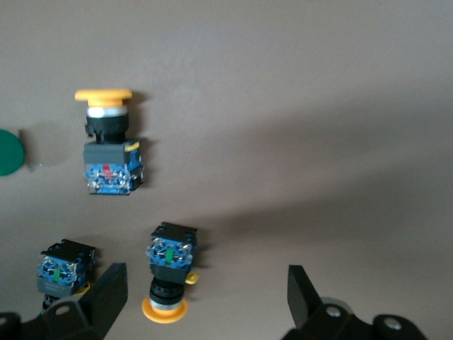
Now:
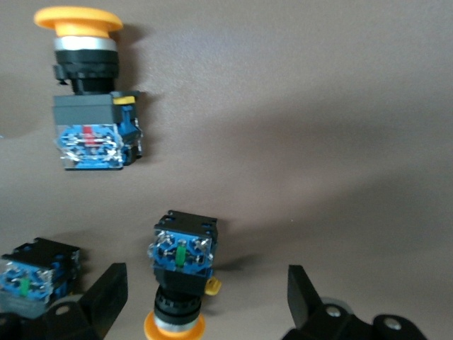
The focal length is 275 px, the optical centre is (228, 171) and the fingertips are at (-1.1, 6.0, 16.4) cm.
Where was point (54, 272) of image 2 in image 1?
[77, 265]
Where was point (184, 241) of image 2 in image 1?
[171, 245]
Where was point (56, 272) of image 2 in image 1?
[79, 265]
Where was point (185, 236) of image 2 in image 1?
[172, 242]
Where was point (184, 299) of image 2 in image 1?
[171, 287]
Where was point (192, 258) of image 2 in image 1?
[177, 257]
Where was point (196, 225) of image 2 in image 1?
[181, 234]
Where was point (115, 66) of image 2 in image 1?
[126, 123]
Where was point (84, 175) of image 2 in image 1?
[102, 197]
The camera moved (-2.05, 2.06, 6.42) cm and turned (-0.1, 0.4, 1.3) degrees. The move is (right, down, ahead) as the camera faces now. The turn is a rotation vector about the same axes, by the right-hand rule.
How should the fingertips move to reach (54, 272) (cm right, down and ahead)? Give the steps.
In image 1: (77, 265)
Lens distortion: small
Without the rotation = (77, 265) rotated by (0.1, -0.4, -1.3) degrees = (77, 268)
Disparity in x = 77 − 54 = 23 px
Pixels from centre = 77 − 228 = -151 px
Depth = (focal length × move right − pixels from centre × move ahead) ÷ disparity = (275 × (-2.05) − (-151) × 6.42) ÷ 23 = (-563.75 − (-969.42)) ÷ 23 = 405.67 ÷ 23 = 17.6 cm
Right of the camera ≈ -11.3 cm
Down from the camera ≈ 6.6 cm
Offset = (right, down, depth) − fingertips = (-11.3, 6.6, 17.6) − (-1.1, 6.0, 16.4) = (-10.2, 0.6, 1.2) cm
Between the fingers? no
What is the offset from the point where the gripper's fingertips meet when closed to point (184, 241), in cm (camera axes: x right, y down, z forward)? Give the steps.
In image 1: (171, 245)
Lens distortion: small
Without the rotation = (171, 245) rotated by (0.1, -0.4, -1.3) degrees = (171, 246)
Disparity in x = 171 − 184 = -13 px
Pixels from centre = 171 − 228 = -57 px
Depth = (focal length × move right − pixels from centre × move ahead) ÷ disparity = (275 × (-2.05) − (-57) × 6.42) ÷ (-13) = (-563.75 − (-365.94)) ÷ (-13) = -197.81 ÷ (-13) = 15.2 cm
Right of the camera = (x − centre x) × depth ÷ focal length = (184 − 228) × 15.2 ÷ 275 = -2.4 cm
Down from the camera = (y − centre y) × depth ÷ focal length = (241 − 171) × 15.2 ÷ 275 = 3.9 cm
Offset = (right, down, depth) − fingertips = (-2.4, 3.9, 15.2) − (-1.1, 6.0, 16.4) = (-1.3, -2.1, -1.2) cm
Between the fingers? no
